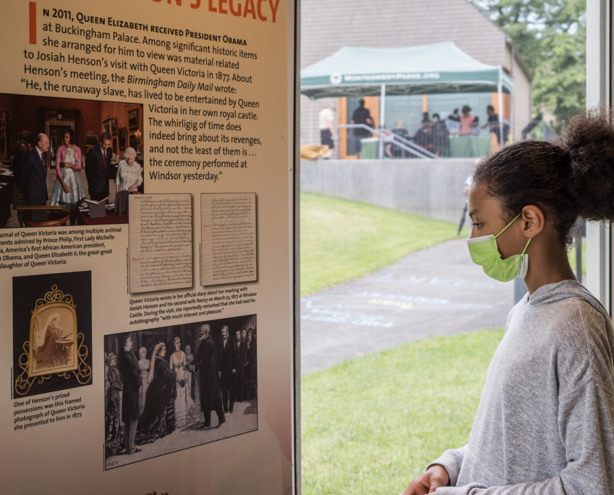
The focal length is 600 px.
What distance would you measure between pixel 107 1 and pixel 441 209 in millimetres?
2200

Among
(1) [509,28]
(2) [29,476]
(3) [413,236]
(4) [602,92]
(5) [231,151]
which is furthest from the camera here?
(3) [413,236]

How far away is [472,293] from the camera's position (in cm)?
328

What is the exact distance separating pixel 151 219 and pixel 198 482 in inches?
26.7

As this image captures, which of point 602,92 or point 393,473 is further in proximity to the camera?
point 393,473

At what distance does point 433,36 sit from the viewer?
3.06 meters

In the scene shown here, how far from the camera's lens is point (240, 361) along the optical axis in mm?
1614

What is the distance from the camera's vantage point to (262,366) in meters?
1.65

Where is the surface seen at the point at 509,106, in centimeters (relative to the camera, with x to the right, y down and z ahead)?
(96, -67, 276)

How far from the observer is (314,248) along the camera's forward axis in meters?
3.02

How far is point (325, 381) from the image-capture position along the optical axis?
318cm

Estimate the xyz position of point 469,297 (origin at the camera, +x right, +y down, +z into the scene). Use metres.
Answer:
(0.90, 0.28, 3.29)

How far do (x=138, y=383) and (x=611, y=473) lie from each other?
1.02m

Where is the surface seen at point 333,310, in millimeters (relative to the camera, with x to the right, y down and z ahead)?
(142, 336, 3217)

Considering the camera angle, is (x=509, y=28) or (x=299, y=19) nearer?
(x=299, y=19)

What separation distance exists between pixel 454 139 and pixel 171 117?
1948 millimetres

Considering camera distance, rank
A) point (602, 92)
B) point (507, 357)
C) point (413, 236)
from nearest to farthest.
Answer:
1. point (507, 357)
2. point (602, 92)
3. point (413, 236)

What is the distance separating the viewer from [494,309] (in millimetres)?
3258

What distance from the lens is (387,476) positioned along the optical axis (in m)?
2.79

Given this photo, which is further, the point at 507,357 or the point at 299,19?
the point at 299,19

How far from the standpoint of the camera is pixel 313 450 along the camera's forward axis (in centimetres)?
291

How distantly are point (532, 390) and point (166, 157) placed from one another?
0.97m

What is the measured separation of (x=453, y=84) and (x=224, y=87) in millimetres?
1879
